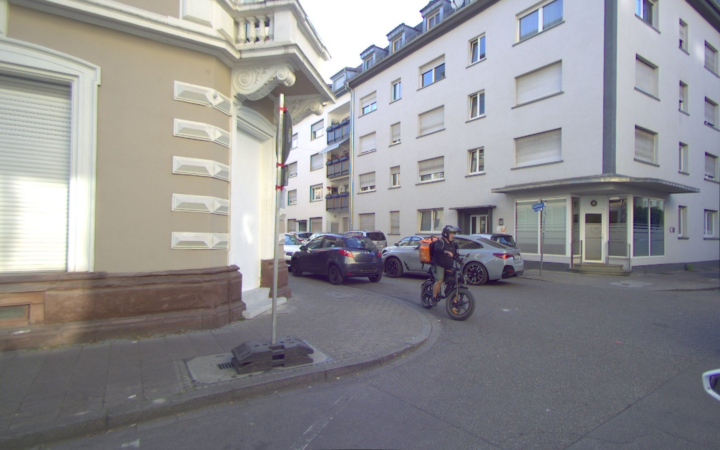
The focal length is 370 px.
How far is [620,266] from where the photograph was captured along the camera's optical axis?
14.3 m

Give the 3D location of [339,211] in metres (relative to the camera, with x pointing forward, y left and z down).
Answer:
(32.34, 2.00, -1.37)

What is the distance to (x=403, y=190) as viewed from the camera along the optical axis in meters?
23.1

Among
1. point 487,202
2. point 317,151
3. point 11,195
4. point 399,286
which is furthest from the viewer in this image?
point 317,151

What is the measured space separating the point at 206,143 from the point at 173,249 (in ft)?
5.35

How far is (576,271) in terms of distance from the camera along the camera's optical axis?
1403cm

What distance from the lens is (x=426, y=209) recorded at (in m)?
22.1

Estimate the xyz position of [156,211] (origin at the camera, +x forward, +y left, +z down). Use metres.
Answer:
(5.34, 2.98, -0.23)

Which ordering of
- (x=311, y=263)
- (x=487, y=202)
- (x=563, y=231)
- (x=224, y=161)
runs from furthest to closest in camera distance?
(x=487, y=202) → (x=563, y=231) → (x=311, y=263) → (x=224, y=161)

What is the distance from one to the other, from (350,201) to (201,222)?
22601mm

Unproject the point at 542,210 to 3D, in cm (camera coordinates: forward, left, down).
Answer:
(1342, -654, -59)

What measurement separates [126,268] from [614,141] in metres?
15.9

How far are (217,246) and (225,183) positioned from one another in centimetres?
103

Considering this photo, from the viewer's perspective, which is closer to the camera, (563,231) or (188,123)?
(188,123)

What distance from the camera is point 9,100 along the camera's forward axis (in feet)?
15.4

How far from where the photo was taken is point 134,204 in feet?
17.1

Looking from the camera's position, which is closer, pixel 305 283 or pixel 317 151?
pixel 305 283

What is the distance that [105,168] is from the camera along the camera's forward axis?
500cm

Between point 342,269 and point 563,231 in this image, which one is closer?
point 342,269

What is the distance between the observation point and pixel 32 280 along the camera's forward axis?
456cm

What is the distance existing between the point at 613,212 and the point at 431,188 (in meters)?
9.02

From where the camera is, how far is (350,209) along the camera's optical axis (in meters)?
28.2

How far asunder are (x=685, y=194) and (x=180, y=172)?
21.9m
